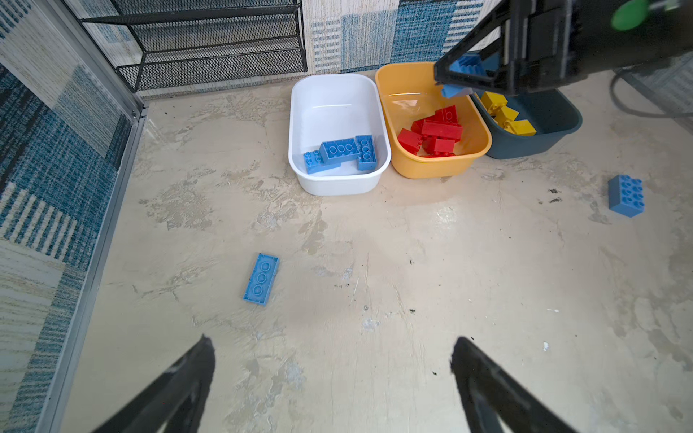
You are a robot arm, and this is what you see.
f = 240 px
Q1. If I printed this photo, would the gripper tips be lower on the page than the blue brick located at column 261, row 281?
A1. Yes.

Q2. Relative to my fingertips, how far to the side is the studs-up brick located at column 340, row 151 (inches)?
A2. Maybe 0.7 inches to the right.

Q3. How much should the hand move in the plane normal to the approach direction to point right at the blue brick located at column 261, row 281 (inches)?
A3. The sideways and vertical offset from the gripper's axis to the blue brick located at column 261, row 281 is 3.8 inches to the left and 5.9 inches down.

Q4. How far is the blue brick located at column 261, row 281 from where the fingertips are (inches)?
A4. Around 10.6 inches to the blue brick located at column 261, row 281.

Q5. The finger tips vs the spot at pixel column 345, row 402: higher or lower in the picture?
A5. In the picture, the finger tips appear higher than the spot at pixel column 345, row 402.

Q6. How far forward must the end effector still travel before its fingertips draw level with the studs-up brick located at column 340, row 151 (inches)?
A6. About 14.2 inches, forward only.

